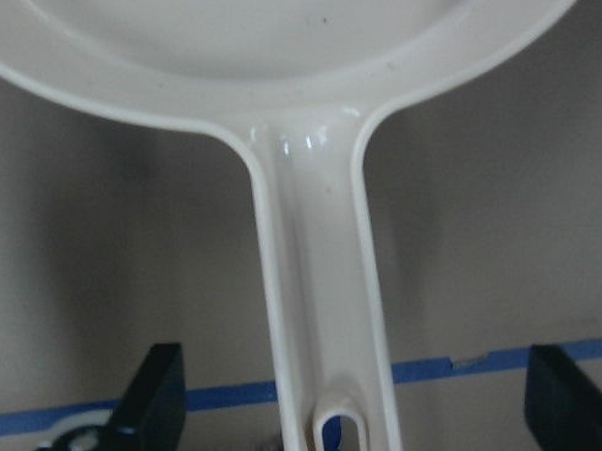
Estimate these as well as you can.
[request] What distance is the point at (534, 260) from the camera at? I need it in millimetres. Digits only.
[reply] 238
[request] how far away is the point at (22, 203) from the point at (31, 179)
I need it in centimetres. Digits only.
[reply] 1.0
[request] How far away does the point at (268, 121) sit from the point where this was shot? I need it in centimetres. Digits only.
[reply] 17.6
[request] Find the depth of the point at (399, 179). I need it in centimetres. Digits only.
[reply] 22.8
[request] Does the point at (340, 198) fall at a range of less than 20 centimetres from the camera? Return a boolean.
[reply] True
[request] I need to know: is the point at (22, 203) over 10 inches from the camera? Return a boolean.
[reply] False
